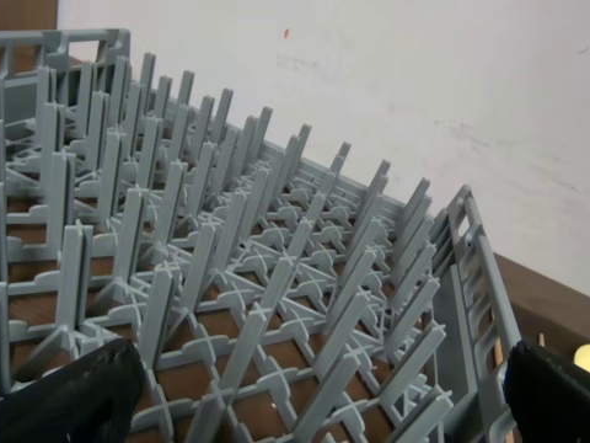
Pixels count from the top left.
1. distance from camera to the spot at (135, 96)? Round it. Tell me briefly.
It's roughly 17 inches from the lens.
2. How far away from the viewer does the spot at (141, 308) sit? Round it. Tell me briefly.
About 11 inches.
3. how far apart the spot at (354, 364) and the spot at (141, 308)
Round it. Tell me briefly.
Best guess: 6 inches.
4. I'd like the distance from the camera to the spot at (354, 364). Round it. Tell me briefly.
It's roughly 8 inches from the lens.
